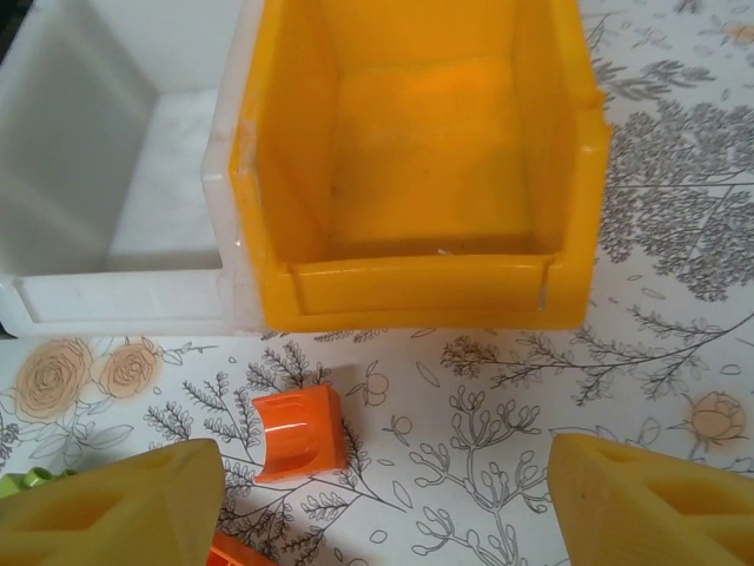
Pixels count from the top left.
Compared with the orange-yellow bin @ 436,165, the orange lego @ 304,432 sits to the left in the photo.
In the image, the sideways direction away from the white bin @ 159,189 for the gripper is right.
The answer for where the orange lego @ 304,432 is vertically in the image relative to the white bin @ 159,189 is down.
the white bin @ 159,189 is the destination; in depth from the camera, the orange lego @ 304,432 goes farther
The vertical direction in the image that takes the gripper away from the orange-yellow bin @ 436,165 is down.
